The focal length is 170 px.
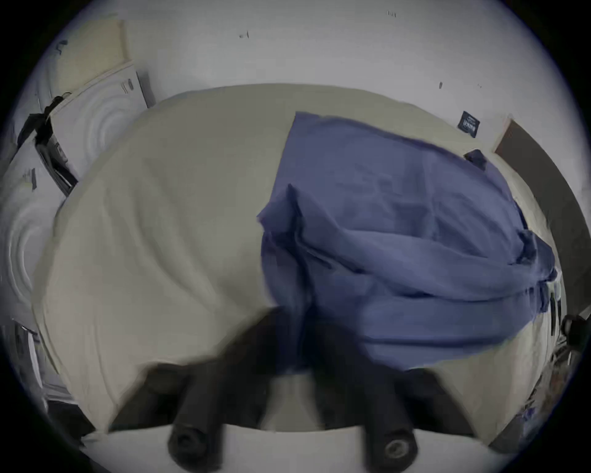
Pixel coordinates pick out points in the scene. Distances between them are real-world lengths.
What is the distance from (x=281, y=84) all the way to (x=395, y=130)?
477 millimetres

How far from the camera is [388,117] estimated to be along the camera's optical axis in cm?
33.5

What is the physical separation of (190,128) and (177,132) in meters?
0.030

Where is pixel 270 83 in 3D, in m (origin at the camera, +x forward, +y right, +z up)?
(0.503, -0.098, 0.599)

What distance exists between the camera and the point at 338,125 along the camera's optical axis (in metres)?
0.239

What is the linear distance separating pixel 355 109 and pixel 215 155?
34.3 centimetres

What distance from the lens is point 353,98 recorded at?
16.22 inches

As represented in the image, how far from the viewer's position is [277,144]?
212 mm

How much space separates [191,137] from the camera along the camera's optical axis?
0.757ft

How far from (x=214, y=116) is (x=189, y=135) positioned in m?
0.084

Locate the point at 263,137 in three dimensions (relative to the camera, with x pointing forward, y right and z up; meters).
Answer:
(0.222, -0.047, 0.143)

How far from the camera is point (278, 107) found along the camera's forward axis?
0.297 meters

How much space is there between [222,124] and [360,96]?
0.495m

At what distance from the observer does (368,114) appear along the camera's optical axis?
1.060 ft

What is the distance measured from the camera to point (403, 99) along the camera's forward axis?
589 mm

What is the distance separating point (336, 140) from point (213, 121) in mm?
235

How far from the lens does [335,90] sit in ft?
1.497

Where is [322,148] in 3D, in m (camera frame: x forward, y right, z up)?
(0.217, 0.036, 0.122)
